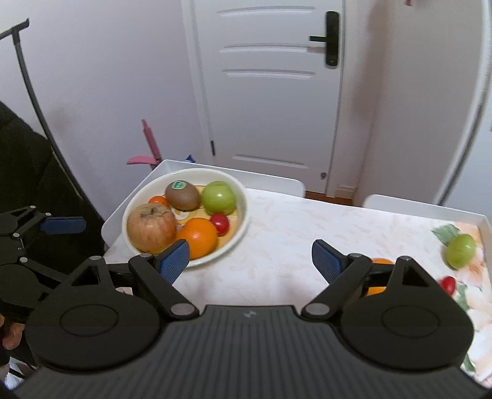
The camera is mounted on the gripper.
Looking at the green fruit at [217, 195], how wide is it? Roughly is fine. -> 5 cm
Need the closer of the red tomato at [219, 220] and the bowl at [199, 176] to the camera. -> the red tomato
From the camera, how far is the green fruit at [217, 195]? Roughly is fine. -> 33 cm
